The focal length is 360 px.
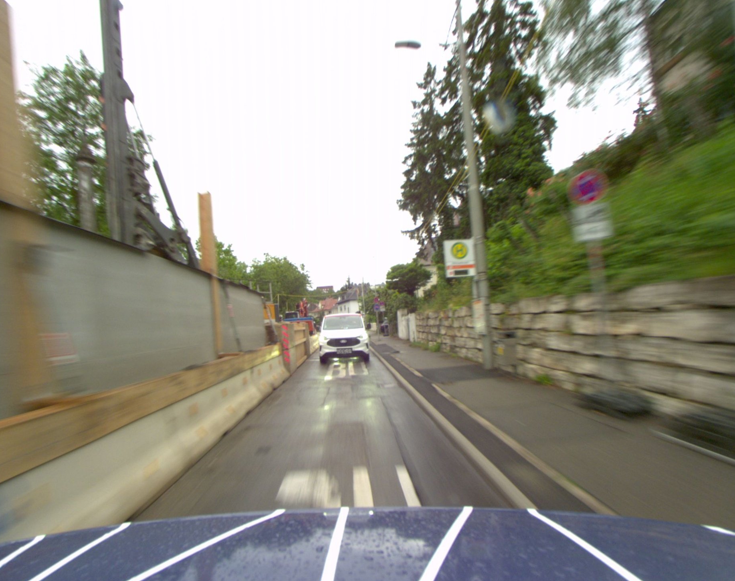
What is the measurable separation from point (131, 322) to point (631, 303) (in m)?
6.42

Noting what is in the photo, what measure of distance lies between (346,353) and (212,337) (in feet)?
24.2

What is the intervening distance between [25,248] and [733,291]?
643cm

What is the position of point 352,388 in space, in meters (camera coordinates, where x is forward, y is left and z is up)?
(8.89, 0.42, -2.46)

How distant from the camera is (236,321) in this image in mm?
7896

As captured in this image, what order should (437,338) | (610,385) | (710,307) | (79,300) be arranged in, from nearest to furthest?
(79,300), (710,307), (610,385), (437,338)

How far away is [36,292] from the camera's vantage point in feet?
9.21

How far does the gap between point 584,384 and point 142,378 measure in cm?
637

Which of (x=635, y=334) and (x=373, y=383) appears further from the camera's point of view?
(x=373, y=383)

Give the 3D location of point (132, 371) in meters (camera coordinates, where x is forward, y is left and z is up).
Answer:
(3.95, 2.71, -0.93)

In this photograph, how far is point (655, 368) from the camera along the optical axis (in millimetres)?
4663

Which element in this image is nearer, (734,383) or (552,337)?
(734,383)

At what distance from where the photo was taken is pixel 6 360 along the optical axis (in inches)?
96.0

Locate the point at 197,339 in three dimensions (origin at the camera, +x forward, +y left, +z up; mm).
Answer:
(5765, 2805, -804)

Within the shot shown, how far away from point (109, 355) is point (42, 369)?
1123 millimetres

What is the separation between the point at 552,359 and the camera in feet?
22.5

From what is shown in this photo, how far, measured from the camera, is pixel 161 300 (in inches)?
189

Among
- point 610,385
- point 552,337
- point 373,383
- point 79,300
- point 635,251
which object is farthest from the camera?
point 373,383

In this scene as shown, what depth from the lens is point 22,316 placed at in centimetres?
258

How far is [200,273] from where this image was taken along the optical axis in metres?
6.63

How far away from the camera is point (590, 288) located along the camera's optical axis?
250 inches

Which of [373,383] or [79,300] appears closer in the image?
[79,300]

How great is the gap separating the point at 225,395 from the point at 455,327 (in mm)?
9261
